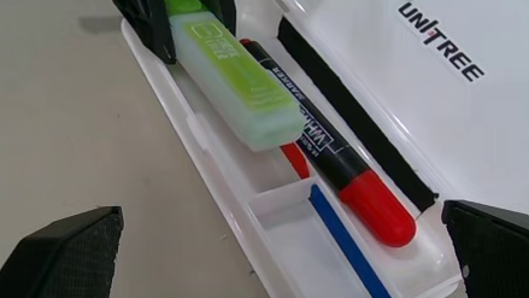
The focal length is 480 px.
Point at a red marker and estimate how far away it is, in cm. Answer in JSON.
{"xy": [356, 182], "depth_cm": 20.0}
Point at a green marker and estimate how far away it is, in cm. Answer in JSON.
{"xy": [259, 110], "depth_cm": 18.9}
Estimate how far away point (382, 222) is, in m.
0.195
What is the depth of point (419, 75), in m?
0.218
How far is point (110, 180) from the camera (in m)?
0.193
